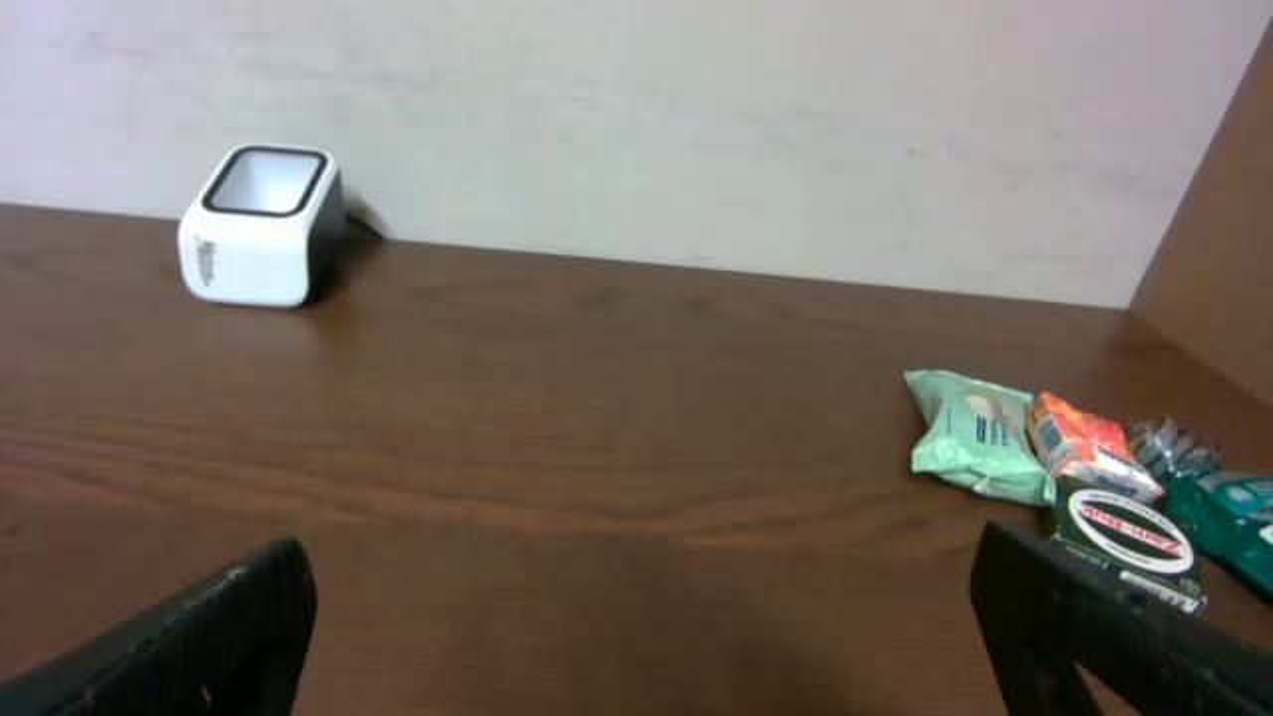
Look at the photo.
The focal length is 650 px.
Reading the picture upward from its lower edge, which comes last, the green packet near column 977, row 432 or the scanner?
The scanner.
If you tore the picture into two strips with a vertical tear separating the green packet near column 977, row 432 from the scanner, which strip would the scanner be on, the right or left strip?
Left.
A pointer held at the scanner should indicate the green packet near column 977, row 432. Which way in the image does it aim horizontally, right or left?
Right.
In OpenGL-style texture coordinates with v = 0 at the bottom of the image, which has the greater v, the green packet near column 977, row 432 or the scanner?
The scanner.
